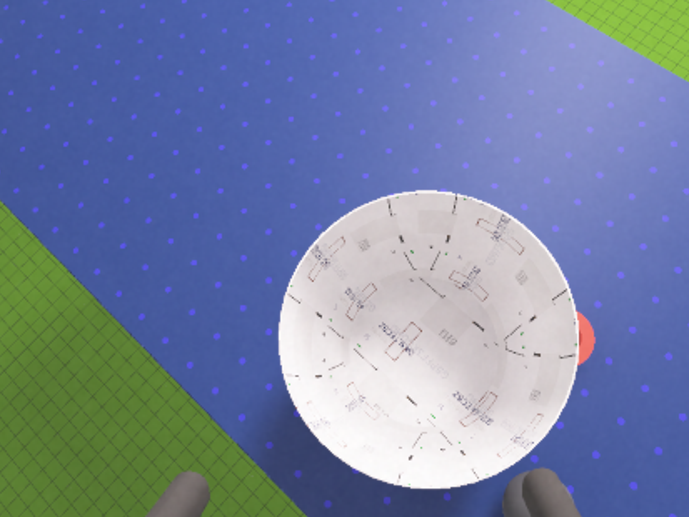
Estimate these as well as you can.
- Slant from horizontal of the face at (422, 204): 89 deg
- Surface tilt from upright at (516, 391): 14 deg
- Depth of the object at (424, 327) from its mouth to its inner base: 132 millimetres
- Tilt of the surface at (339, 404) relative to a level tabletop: 78 deg
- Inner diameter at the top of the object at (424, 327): 183 millimetres
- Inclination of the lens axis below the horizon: 69 deg
